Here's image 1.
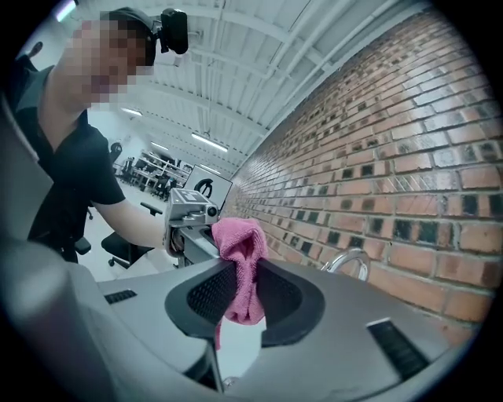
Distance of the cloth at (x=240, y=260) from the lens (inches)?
3.8 inches

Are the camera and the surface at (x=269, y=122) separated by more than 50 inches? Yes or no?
Yes

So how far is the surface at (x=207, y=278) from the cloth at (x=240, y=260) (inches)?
1.4 inches

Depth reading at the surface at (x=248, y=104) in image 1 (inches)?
73.6 inches

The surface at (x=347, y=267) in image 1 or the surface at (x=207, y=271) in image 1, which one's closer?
The surface at (x=207, y=271) in image 1

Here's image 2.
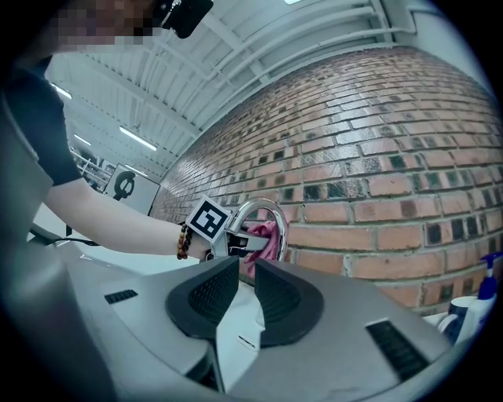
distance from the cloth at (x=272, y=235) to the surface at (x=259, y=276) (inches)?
6.6 inches

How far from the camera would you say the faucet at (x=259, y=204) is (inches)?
8.0 inches

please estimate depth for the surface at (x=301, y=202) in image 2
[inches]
12.7 inches

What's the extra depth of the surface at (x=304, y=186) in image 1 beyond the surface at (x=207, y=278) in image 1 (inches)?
20.0 inches

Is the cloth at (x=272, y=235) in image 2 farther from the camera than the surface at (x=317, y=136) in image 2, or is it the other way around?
The surface at (x=317, y=136) in image 2

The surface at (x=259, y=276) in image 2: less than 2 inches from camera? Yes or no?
No

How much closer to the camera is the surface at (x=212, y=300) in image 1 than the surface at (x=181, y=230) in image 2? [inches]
5.8 inches

